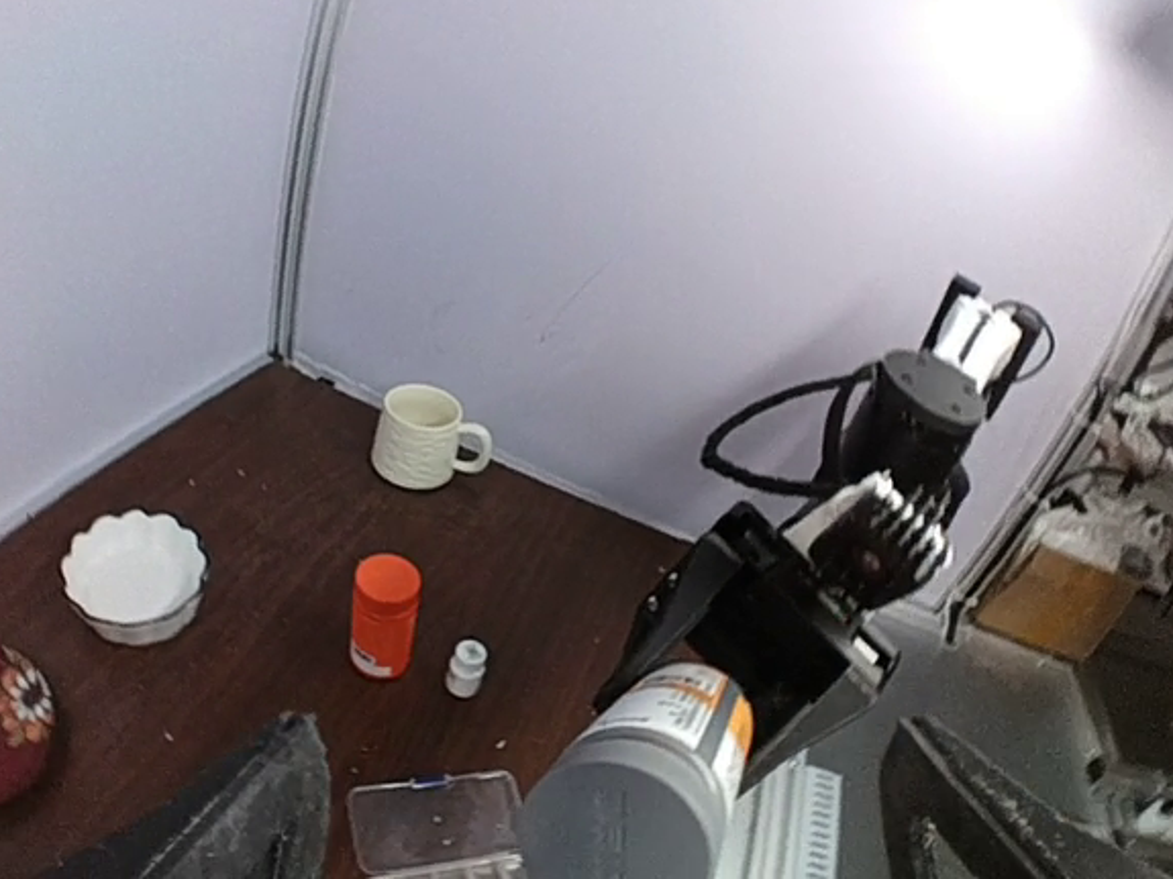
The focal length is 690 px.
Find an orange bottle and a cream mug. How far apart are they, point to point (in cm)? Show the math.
Orange bottle: pixel (388, 582), depth ≈ 50.2 cm
Cream mug: pixel (421, 425), depth ≈ 79.6 cm
Difference in the image plane ≈ 12.5 cm
Depth difference = 79.6 - 50.2 = 29.4 cm
Total distance = √(difference in the image plane² + depth difference²) = √(12.5² + 29.4²) = 31.9 cm
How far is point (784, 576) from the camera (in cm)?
26.7
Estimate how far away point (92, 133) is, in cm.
48.9
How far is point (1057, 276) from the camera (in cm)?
63.4
